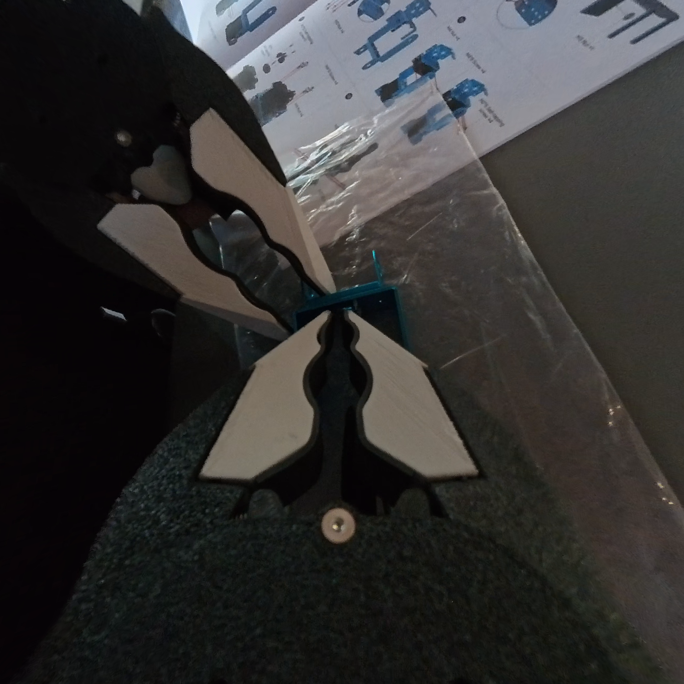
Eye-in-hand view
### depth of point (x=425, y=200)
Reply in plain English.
About 17.3 cm from the camera.

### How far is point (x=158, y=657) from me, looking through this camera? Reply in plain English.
About 3.8 cm.

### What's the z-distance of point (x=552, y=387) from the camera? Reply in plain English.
The camera is 13.3 cm from point (x=552, y=387).

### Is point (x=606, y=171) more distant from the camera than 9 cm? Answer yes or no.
yes

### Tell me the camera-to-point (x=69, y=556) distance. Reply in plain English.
I'd estimate 14.1 cm.

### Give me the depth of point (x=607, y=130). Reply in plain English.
The depth is 15.1 cm.

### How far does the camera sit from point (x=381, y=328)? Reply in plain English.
The depth is 16.2 cm.

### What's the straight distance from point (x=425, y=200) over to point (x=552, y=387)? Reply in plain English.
I get 12.3 cm.

